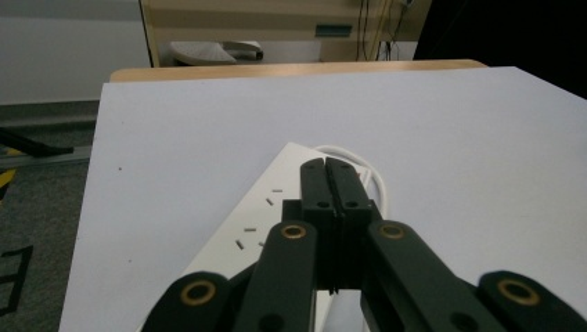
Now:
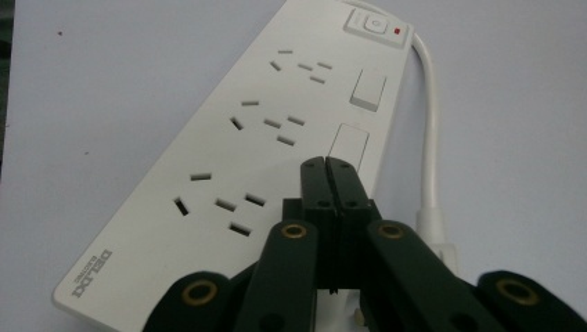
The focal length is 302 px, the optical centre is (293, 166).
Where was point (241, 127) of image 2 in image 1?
[243, 247]
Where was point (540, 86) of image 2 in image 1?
[473, 213]
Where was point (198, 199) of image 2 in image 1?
hidden
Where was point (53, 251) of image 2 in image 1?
out of view
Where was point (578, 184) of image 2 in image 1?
hidden
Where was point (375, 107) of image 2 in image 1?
hidden
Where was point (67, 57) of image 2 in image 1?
[123, 186]
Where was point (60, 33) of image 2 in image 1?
[120, 169]
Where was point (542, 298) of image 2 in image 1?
on the gripper
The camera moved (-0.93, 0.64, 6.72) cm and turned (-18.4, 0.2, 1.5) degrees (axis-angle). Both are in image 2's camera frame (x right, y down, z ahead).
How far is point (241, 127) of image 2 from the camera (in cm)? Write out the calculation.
In image 1: (243, 247)
Lens distortion: small
Without the rotation = (243, 247) rotated by (18.4, -0.2, -1.5) degrees = (244, 149)
Disparity in y = 149 - 127 = 22 px
Pixels from centre = 149 - 166 = -17 px
Depth = (focal length · move down - pixels from centre · move ahead) / disparity = (302 · 0.64 - (-17) · 6.72) / 22 = (193.28 - (-114.24)) / 22 = 307.52 / 22 = 14.0 cm
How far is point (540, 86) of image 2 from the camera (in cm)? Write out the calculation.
In image 1: (473, 213)
Lens distortion: small
Without the rotation = (473, 213) rotated by (18.4, -0.2, -1.5) degrees = (472, 110)
Disparity in x = 472 - 540 = -68 px
Pixels from centre = 472 - 293 = 179 px
Depth = (focal length · move right - pixels from centre · move ahead) / disparity = (302 · (-0.93) - 179 · 6.72) / (-68) = (-280.86 - 1202.88) / (-68) = -1483.74 / (-68) = 21.8 cm
